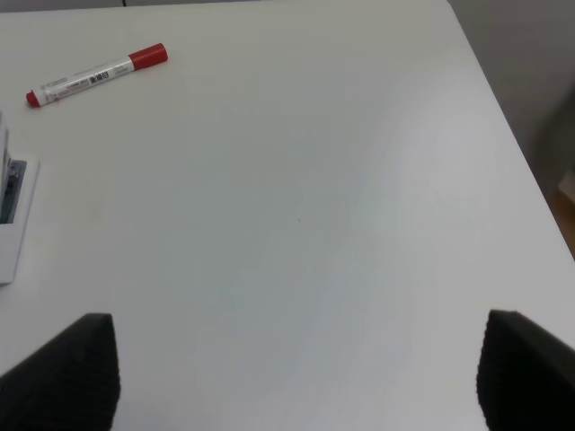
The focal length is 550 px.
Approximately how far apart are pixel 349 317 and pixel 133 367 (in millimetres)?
160

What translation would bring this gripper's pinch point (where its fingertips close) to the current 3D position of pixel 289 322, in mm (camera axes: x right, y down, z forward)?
(-2, 50, 291)

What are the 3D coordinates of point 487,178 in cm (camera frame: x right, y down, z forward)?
(18.2, -3.5, 50.8)

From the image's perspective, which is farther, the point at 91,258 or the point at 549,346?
the point at 91,258

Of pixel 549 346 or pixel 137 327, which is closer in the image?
pixel 549 346

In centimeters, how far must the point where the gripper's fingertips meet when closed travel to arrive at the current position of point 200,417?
27.6

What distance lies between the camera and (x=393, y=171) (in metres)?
0.508

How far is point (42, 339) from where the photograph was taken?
397mm

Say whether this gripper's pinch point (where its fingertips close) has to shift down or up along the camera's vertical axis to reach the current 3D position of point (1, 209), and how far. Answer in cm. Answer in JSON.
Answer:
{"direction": "up", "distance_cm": 3.5}

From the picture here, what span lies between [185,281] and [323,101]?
246 millimetres

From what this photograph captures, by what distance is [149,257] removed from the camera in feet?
1.449

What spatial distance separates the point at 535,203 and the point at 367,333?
20.6cm

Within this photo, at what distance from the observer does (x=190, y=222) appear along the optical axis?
46.5 cm

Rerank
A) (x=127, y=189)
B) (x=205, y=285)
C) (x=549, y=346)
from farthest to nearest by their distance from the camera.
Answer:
(x=127, y=189), (x=205, y=285), (x=549, y=346)

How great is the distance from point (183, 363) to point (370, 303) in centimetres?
14.7

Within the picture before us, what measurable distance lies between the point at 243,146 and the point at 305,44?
173 millimetres

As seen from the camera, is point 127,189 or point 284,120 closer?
point 127,189

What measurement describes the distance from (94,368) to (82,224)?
0.380m

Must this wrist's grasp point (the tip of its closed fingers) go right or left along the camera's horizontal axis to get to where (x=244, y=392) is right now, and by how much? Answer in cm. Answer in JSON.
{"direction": "left", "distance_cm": 3.3}

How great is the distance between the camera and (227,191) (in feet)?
1.596

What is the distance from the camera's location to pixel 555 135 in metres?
1.042

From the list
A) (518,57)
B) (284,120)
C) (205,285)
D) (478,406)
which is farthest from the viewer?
(518,57)

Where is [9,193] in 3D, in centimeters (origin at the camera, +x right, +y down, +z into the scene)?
(-22.9, -1.9, 45.2)

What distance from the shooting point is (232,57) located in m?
0.600

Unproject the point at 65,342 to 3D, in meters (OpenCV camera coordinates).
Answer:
(-0.041, 0.023, 0.100)

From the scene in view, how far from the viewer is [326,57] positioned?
0.608 meters

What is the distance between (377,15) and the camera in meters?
0.660
